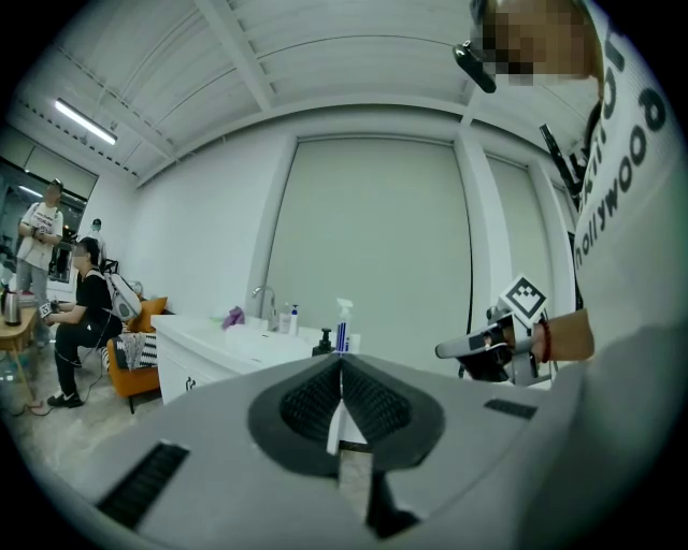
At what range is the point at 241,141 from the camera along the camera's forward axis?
1.312m

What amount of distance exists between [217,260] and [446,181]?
1979 mm

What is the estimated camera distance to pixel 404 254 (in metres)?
1.093

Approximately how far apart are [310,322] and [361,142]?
165.3cm

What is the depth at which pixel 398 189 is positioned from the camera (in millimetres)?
1161

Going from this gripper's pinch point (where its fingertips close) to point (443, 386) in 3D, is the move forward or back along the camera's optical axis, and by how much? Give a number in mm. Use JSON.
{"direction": "back", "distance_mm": 57}

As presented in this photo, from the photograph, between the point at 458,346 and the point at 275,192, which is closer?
the point at 458,346

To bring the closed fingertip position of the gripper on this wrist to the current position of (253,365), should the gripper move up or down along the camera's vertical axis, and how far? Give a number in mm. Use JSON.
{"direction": "down", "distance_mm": 216}

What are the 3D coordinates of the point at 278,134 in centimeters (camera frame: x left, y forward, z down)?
(61.9, 121.7, -136.4)

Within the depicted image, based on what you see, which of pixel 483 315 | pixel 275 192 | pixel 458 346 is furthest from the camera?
pixel 275 192

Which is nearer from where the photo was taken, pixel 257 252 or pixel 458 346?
pixel 458 346

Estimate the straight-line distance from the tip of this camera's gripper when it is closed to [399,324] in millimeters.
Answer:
1039

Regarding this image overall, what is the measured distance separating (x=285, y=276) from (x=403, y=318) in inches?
35.35

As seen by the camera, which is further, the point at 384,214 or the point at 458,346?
the point at 384,214

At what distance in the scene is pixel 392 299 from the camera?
1064mm

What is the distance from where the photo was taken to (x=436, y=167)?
3.772 ft

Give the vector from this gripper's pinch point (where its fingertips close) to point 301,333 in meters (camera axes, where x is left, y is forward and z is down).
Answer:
(0.242, 0.765, 0.279)

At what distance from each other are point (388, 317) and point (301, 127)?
1879 millimetres

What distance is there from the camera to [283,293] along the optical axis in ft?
3.797

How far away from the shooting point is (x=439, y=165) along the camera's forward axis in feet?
3.770

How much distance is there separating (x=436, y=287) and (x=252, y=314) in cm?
131.5

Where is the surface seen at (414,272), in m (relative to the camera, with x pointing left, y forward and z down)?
(-0.496, 1.069, -0.020)

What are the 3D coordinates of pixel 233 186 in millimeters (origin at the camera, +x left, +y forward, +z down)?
(977, 1185, -799)

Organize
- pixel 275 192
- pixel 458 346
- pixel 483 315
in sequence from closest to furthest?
pixel 458 346
pixel 483 315
pixel 275 192

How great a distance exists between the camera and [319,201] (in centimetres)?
122.4

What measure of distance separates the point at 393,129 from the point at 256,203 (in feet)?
4.580

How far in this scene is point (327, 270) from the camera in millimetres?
1141
